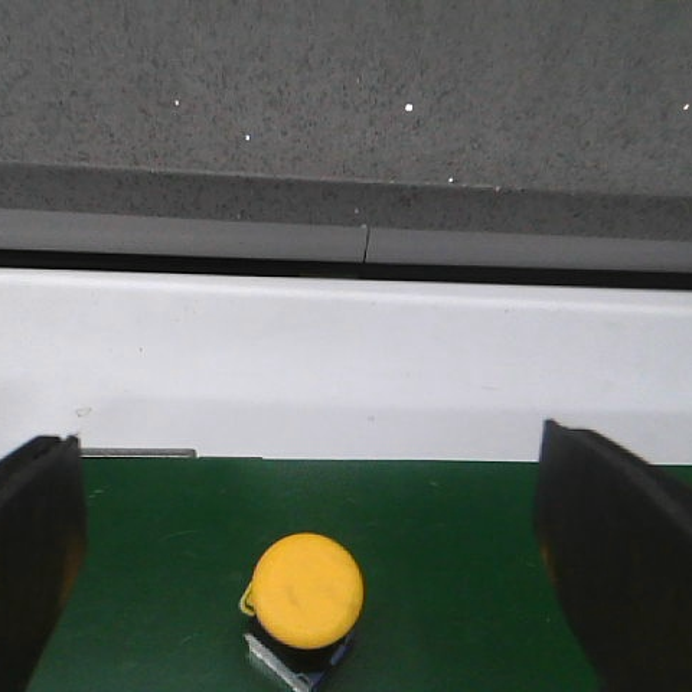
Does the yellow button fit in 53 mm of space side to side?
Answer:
Yes.
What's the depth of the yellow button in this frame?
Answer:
Around 255 mm.
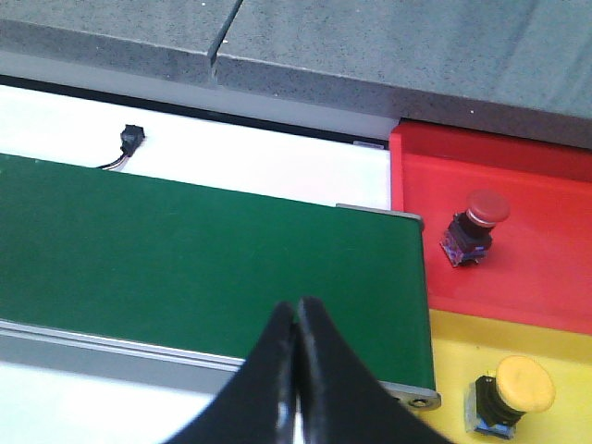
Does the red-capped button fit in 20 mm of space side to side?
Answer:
No.
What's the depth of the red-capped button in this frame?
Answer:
Around 390 mm.
